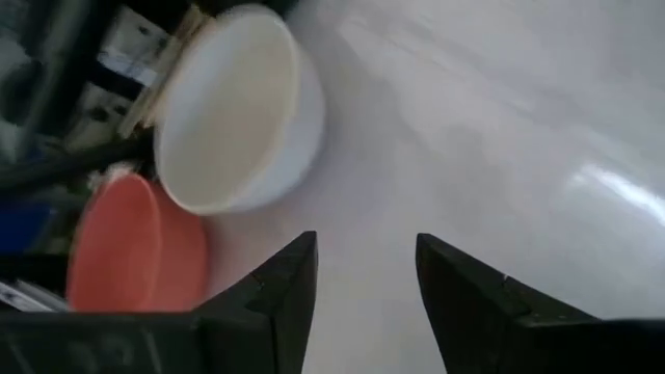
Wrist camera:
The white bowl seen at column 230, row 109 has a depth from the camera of 35.7 centimeters.
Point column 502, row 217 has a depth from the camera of 20.3 centimeters.
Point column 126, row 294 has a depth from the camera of 32.8 centimeters.
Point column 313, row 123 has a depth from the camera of 25.0 centimeters.
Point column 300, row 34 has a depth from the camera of 34.4 centimeters.
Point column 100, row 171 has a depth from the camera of 36.9 centimeters.
